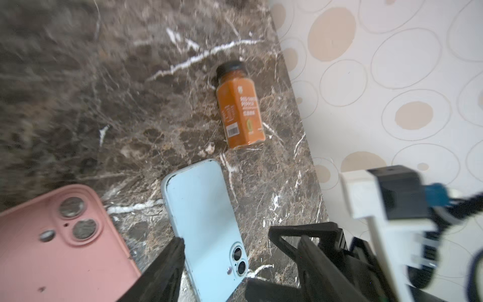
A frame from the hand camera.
To be horizontally centred in the wrist-camera photo, does the pink phone case at [66, 268] need to move right or left?
Answer:
Right.
In camera depth, does carrying the pink phone case at [66, 268] to the orange spice bottle take it farther from the lens or closer to the lens?
Answer:
Farther.
Given that the orange spice bottle won't move, must the pink phone case at [66, 268] go left or right to reach it?
Answer:
Right.
In the photo, which way is away from the orange spice bottle for the gripper, vertically speaking?
Answer:
Down.
Which direction on screen, down or up, brings the orange spice bottle to the pink phone case at [66, 268]?
Answer:
Down.
